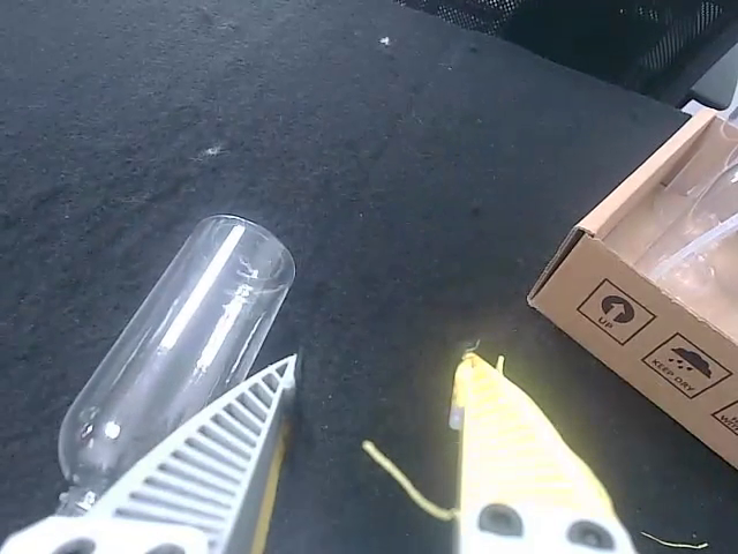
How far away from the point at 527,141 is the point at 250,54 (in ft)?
0.554

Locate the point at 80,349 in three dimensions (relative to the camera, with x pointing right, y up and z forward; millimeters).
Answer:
(-100, -28, 190)

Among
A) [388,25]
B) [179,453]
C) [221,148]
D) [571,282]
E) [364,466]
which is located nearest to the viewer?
[179,453]

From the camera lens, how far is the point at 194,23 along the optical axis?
31.5cm

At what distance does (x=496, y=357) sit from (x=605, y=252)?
0.059m

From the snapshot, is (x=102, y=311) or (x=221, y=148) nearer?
(x=102, y=311)

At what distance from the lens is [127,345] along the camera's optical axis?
190 millimetres

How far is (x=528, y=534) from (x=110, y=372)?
0.511ft

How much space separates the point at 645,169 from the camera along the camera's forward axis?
23.1 cm

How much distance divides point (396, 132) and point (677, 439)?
19.6 cm

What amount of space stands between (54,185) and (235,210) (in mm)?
78

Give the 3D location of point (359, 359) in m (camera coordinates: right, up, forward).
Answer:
(0.001, -0.035, 0.206)

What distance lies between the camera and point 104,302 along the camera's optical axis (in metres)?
0.202

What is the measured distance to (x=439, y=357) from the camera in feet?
0.699

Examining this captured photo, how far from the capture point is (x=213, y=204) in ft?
0.781

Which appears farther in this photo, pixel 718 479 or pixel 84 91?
pixel 84 91

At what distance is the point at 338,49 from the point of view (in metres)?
0.327

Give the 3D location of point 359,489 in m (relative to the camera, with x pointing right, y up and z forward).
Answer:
(0.001, -0.074, 0.179)

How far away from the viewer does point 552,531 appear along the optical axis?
0.242 ft

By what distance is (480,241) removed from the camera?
0.254m

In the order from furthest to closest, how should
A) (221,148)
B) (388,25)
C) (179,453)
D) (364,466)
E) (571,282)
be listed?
(388,25) > (221,148) > (571,282) > (364,466) > (179,453)

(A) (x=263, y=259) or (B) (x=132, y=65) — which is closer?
(A) (x=263, y=259)

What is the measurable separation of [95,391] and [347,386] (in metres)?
0.088
